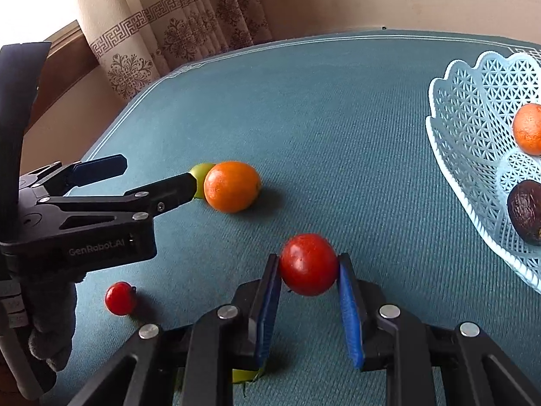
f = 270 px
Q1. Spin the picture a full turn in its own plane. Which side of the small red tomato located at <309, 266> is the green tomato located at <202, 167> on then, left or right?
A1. Left.

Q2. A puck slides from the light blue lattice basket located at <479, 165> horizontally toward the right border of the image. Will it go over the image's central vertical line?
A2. No.

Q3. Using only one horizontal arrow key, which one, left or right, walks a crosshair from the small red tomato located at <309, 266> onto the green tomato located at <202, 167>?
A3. Left.

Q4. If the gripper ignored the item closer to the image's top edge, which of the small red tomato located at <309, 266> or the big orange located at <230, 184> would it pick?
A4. The small red tomato.

